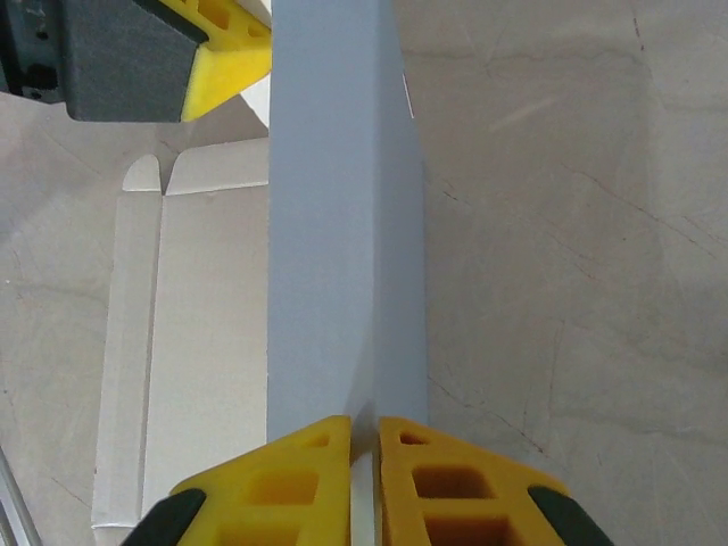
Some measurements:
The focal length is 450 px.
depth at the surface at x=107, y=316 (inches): 11.4
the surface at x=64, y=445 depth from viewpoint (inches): 11.3
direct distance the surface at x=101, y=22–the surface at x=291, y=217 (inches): 2.9
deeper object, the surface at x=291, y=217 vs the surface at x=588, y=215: surface at x=588, y=215
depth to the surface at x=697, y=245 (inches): 7.4
